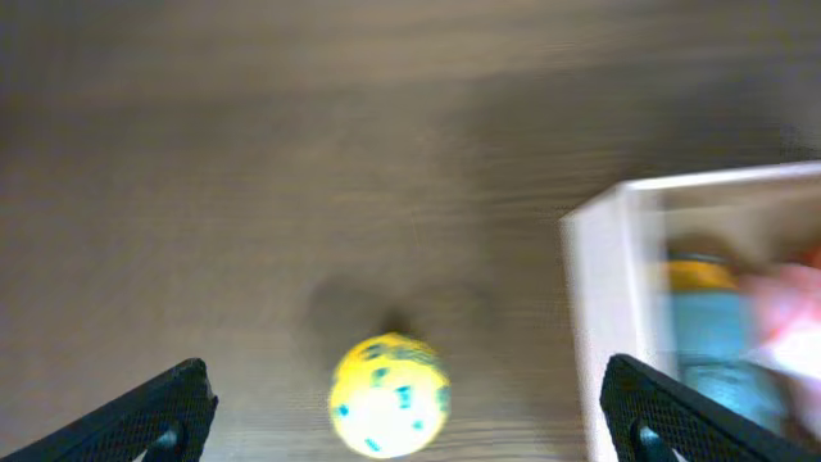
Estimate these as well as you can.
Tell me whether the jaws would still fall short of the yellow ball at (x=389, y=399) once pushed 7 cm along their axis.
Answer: Yes
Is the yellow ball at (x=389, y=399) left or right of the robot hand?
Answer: Left
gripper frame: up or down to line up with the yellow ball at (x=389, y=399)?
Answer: Down
